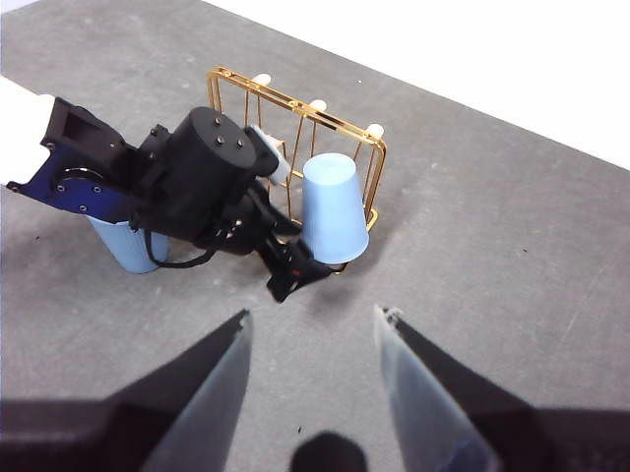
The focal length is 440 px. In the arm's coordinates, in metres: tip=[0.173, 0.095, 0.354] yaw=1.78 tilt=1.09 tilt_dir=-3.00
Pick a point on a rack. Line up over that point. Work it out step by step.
Rack: at (296, 109)
Where the gripper would land: below the picture
Gap right in the picture ≈ -0.008 m
Gap up in the picture ≈ 0.332 m
Picture right, in the arm's axes = (cos(yaw), sin(yaw)) = (cos(1.78), sin(1.78)) = (-0.208, 0.978)
Picture up, in the arm's axes = (-sin(yaw), cos(yaw)) = (-0.978, -0.208)
Move = gap right × picture right + gap up × picture up = -0.008 × (-0.208, 0.978) + 0.332 × (-0.978, -0.208) = (-0.323, -0.077) m
Goal = tip + move = (0.173, 0.095) + (-0.323, -0.077) = (-0.150, 0.018) m
Distance to move = √((-0.323)² + (-0.077)²) = 0.332 m
Lined up before moving (within 0.02 m)? 0.332 ≥ 0.02, so no
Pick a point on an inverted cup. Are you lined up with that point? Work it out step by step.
Inverted cup: at (334, 208)
Where the gripper would land: below the picture
Gap right in the picture ≈ 0.039 m
Gap up in the picture ≈ 0.244 m
Picture right, in the arm's axes = (cos(yaw), sin(yaw)) = (cos(1.78), sin(1.78)) = (-0.208, 0.978)
Picture up, in the arm's axes = (-sin(yaw), cos(yaw)) = (-0.978, -0.208)
Move = gap right × picture right + gap up × picture up = 0.039 × (-0.208, 0.978) + 0.244 × (-0.978, -0.208) = (-0.247, -0.013) m
Goal = tip + move = (0.173, 0.095) + (-0.247, -0.013) = (-0.074, 0.082) m
Distance to move = √((-0.247)² + (-0.013)²) = 0.247 m
Lined up (within 0.02 m)? 0.247 ≥ 0.02, so no
